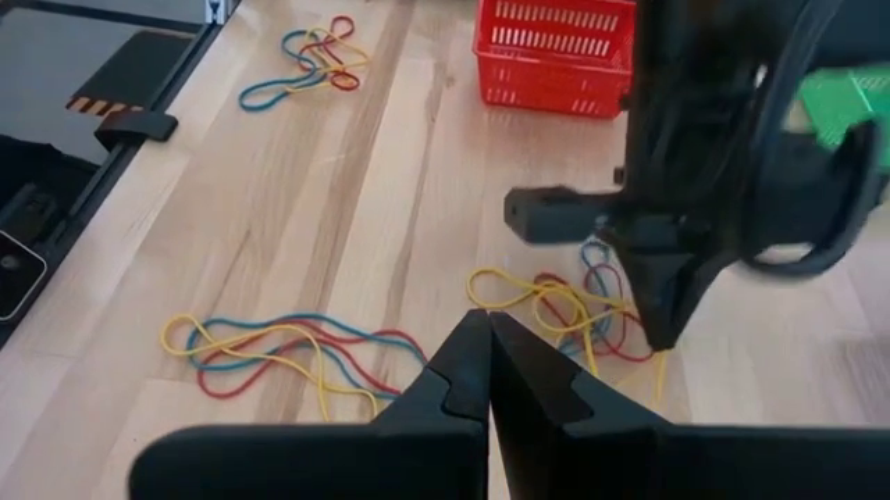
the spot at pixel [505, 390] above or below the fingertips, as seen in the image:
Below
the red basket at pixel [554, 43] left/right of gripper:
Right
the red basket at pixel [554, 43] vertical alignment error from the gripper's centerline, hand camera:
94 millimetres up
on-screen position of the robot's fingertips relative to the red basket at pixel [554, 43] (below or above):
Below
